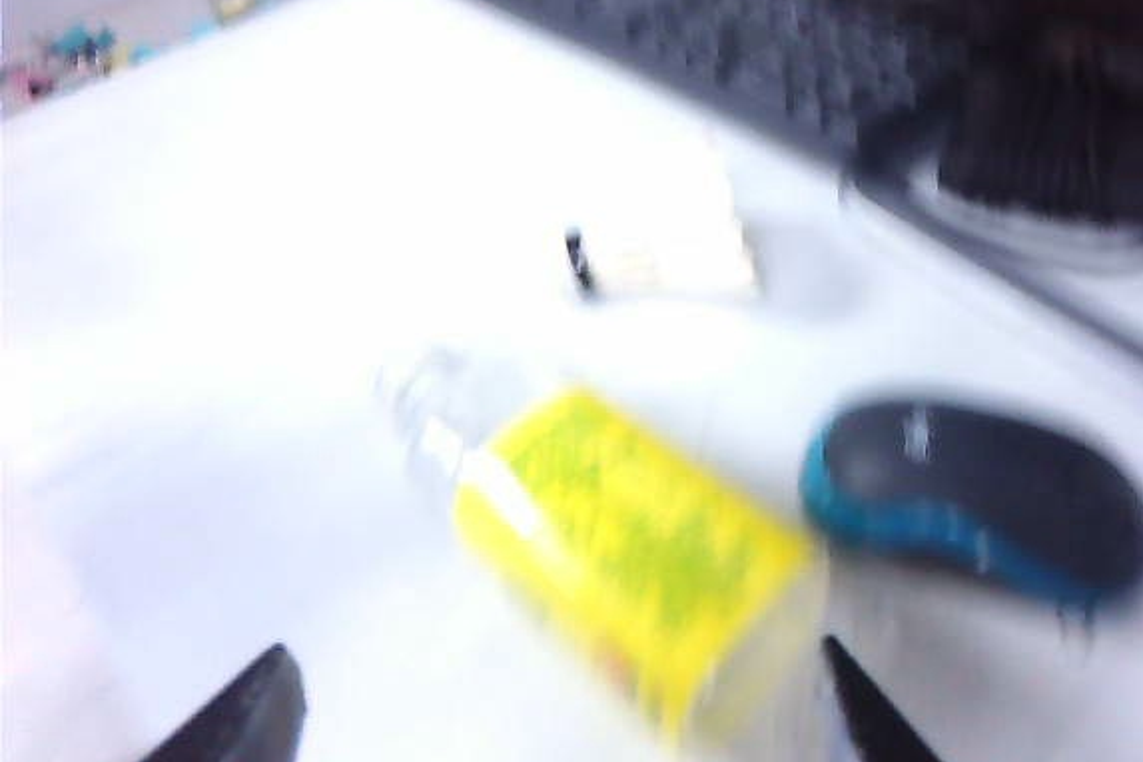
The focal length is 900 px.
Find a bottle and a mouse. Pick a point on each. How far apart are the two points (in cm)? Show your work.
Bottle: at (639, 571), depth ≈ 21.4 cm
Mouse: at (978, 503), depth ≈ 24.4 cm
Difference in the image plane ≈ 9.1 cm
Depth difference = 24.4 - 21.4 = 3.0 cm
Total distance = √(difference in the image plane² + depth difference²) = √(9.1² + 3.0²) = 9.6 cm
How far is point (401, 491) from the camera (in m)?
0.305
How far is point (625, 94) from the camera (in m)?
0.465
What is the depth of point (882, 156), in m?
0.380
